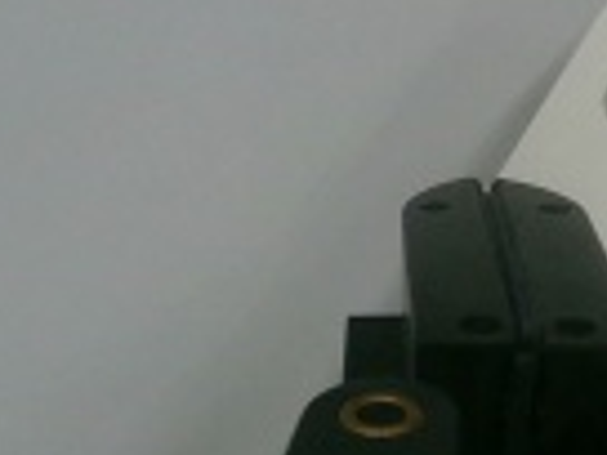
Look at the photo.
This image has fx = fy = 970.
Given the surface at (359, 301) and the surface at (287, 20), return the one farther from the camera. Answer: surface at (287, 20)
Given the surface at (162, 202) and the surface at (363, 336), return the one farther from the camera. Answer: surface at (162, 202)
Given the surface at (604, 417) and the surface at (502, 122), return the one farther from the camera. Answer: surface at (502, 122)
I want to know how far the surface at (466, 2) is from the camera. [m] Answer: 0.230
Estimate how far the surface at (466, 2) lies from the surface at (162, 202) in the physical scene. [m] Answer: 0.085
